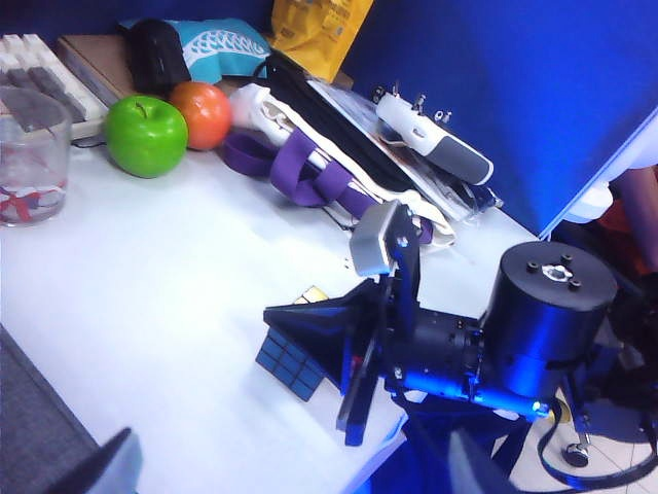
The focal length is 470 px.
[request] Check: the green apple @ (146,134) nearer than 800 millimetres to camera?
[reply] yes
[request] depth from camera for pixel (133,324)
In millimetres, please. No need to be exact. Don't use digits.
[reply] three hundred seventy-six millimetres
[request] Which is farther away in this picture, pixel (614,457) or pixel (49,53)?
[reply] pixel (614,457)
[request] What's the camera's distance to pixel (214,345) (millimetres)? No need to be exact. Don't use digits.
[reply] three hundred ninety-two millimetres
